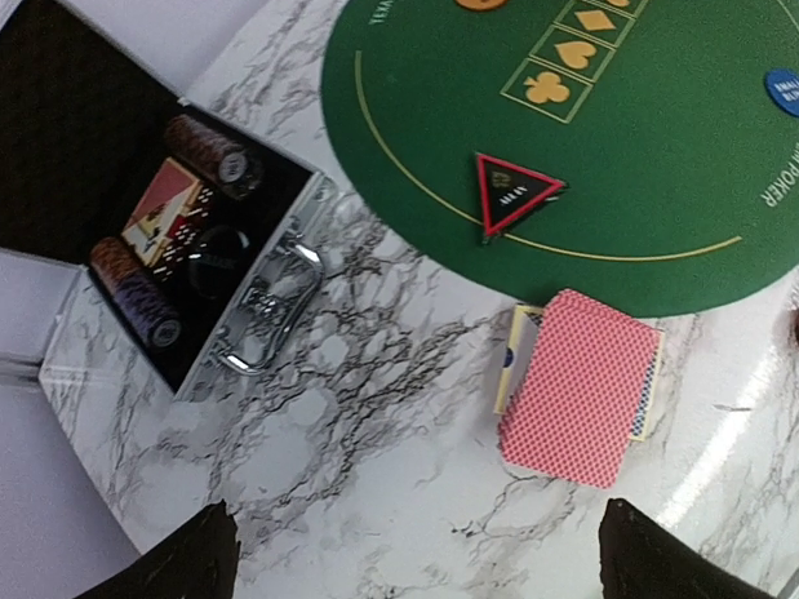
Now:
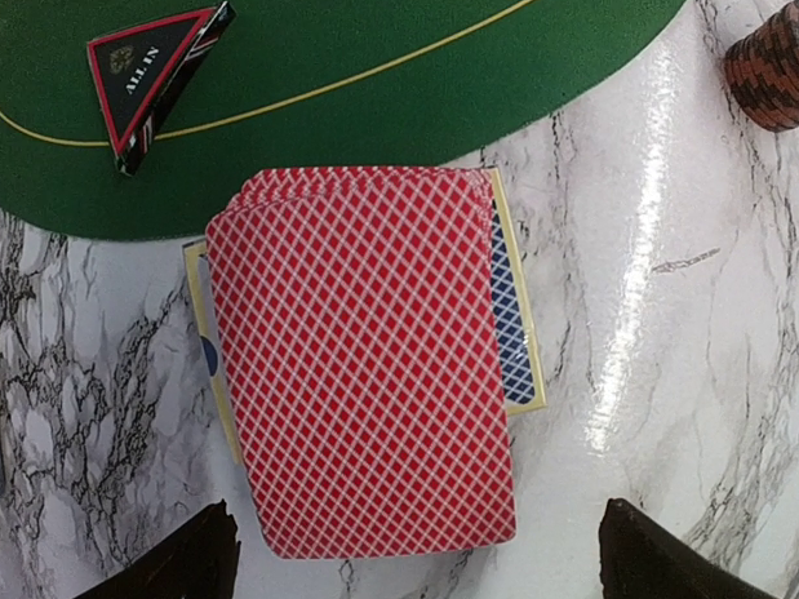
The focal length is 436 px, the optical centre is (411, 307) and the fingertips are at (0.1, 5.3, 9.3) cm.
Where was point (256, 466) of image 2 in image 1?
[516, 415]
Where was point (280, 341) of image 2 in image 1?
[555, 369]
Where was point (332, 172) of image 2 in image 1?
[599, 305]
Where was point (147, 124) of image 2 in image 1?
[506, 226]
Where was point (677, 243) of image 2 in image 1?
[730, 397]
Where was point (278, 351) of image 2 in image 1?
[552, 372]
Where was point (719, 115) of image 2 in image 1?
[781, 340]
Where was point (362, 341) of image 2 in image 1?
[586, 383]
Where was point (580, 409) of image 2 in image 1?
[654, 458]
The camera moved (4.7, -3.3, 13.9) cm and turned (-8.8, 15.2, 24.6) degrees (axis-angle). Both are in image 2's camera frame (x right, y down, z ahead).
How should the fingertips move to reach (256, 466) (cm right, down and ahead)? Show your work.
Match in image 1: (516, 415)
Lens distortion: too large to triangulate
Estimated depth ~ 9.7 cm
Right of the camera ~ -3.8 cm
Down from the camera ~ 3.9 cm
From the fingertips = (right, down, depth) - fingertips = (-3.8, 3.9, 9.7) - (0.1, 5.3, 9.3) = (-3.9, -1.4, 0.4) cm
Between the fingers? maybe
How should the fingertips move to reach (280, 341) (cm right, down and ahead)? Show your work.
Match in image 1: (555, 369)
Lens distortion: too large to triangulate
Estimated depth ~ 9.4 cm
Right of the camera = (x - centre x) * depth / focal length = (280 - 411) * 9.4 / 436 = -2.8 cm
Down from the camera = (y - centre y) * depth / focal length = (341 - 307) * 9.4 / 436 = 0.7 cm
From the fingertips = (right, down, depth) - fingertips = (-2.8, 0.7, 9.4) - (0.1, 5.3, 9.3) = (-2.9, -4.6, 0.1) cm
Between the fingers? no
